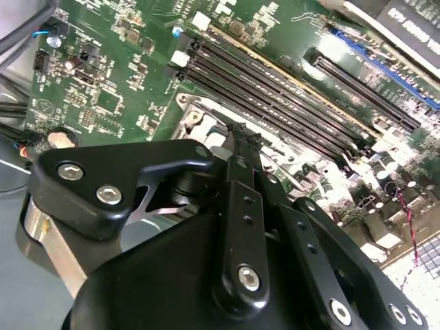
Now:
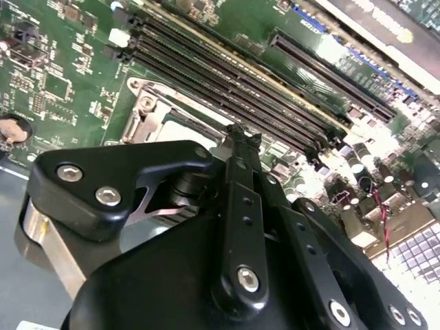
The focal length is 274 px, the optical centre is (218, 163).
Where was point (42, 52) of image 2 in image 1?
[99, 71]
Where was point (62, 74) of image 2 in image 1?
[115, 90]
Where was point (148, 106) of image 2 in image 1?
[195, 119]
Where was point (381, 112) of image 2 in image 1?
[407, 123]
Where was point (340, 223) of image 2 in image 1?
[364, 226]
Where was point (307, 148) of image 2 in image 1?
[337, 157]
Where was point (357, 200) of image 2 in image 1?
[381, 204]
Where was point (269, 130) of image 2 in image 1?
[304, 140]
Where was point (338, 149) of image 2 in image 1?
[368, 157]
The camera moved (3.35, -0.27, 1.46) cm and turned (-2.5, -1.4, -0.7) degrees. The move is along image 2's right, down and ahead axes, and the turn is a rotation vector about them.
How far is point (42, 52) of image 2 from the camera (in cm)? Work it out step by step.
In image 1: (99, 71)
Lens distortion: small
With the camera's turn undone = (99, 71) rotated by (2.5, 1.4, 0.7) degrees = (106, 57)
Shift in x = 106 - 42 = 64 px
Pixels from centre = 106 - 218 = -112 px
Depth = (focal length · move right - pixels from centre · move ahead) / shift = (274 · 3.35 - (-112) · 1.46) / 64 = (917.9 - (-163.52)) / 64 = 1081.42 / 64 = 16.9 cm
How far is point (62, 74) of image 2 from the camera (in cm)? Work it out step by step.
In image 1: (115, 90)
Lens distortion: small
With the camera's turn undone = (115, 90) rotated by (2.5, 1.4, 0.7) degrees = (122, 77)
Shift in x = 122 - 62 = 60 px
Pixels from centre = 122 - 218 = -96 px
Depth = (focal length · move right - pixels from centre · move ahead) / shift = (274 · 3.35 - (-96) · 1.46) / 60 = (917.9 - (-140.16)) / 60 = 1058.06 / 60 = 17.6 cm
